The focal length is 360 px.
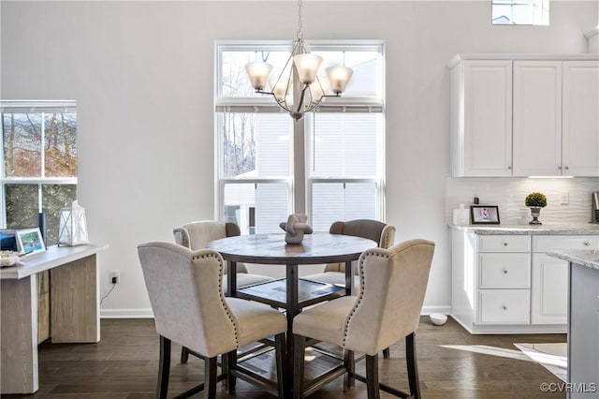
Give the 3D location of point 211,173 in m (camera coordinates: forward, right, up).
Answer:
(3.54, -0.87, 0.25)

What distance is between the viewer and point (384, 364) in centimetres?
254

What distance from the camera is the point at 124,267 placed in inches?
139

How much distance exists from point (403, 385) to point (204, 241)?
173 centimetres

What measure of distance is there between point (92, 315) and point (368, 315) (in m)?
2.40

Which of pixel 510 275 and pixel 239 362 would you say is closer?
pixel 239 362

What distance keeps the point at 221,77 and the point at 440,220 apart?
260cm

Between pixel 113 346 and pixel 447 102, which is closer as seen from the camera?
pixel 113 346

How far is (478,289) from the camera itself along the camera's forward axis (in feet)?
9.96

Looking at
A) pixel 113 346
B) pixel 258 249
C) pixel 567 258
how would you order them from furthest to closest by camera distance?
pixel 113 346 > pixel 258 249 > pixel 567 258

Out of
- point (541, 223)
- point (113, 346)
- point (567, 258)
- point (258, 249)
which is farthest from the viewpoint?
point (541, 223)

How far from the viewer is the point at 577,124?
3.25 metres

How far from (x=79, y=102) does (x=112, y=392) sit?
2.67 meters

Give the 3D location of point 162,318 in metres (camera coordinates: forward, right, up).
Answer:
(1.86, -0.70, -0.61)

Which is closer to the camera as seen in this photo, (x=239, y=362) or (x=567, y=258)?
(x=567, y=258)

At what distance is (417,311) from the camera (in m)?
1.93

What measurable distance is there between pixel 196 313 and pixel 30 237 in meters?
1.73

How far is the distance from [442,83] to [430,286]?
199cm

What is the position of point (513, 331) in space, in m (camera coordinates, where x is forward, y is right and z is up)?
(3.08, 1.82, -1.12)

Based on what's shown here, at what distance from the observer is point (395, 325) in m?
1.76

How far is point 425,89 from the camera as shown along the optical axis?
11.6ft

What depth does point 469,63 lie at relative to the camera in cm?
324

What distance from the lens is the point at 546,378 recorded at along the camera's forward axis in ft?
7.71
